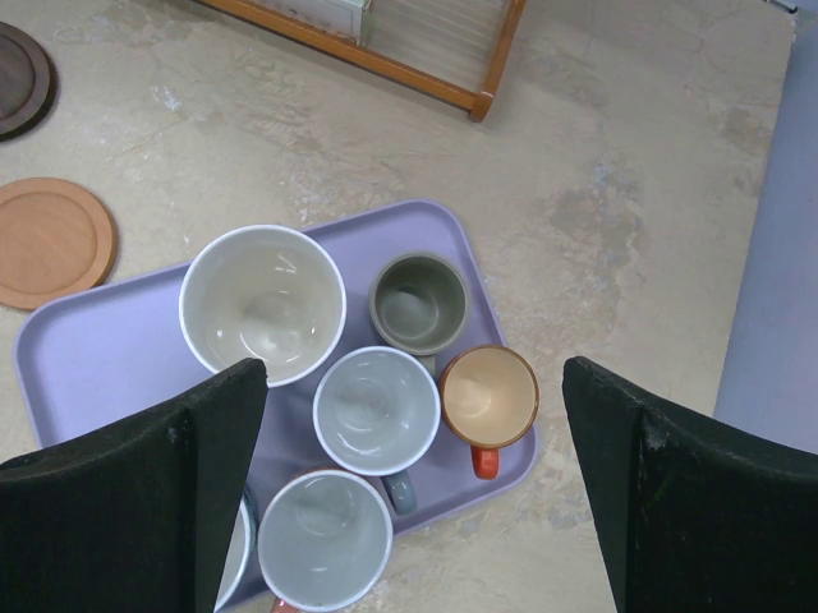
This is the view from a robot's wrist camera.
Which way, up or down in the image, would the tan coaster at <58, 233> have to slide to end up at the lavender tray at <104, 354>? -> Down.
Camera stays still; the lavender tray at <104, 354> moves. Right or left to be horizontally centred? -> Right.
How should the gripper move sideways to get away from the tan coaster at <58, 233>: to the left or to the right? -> Right.
